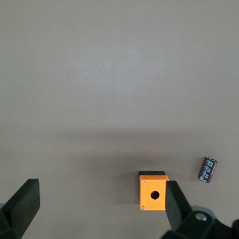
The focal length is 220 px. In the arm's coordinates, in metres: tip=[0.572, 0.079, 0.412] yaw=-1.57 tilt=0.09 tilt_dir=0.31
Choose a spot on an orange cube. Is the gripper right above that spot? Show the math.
Orange cube: at (153, 193)
Where the gripper would land: (117, 125)
Gap right in the picture ≈ 0.087 m
Gap up in the picture ≈ -0.164 m
Picture right, in the arm's axes = (cos(yaw), sin(yaw)) = (cos(-1.57), sin(-1.57)) = (0.001, -1.000)
Picture up, in the arm's axes = (-sin(yaw), cos(yaw)) = (1.000, 0.001)
Move = gap right · picture right + gap up · picture up = 0.087 · (0.001, -1.000) + (-0.164) · (1.000, 0.001) = (-0.164, -0.087) m
Goal = tip + move = (0.572, 0.079) + (-0.164, -0.087) = (0.408, -0.008) m
Distance to move = √((-0.164)² + (-0.087)²) = 0.186 m
Lined up (within 0.02 m)? 0.186 ≥ 0.02, so no
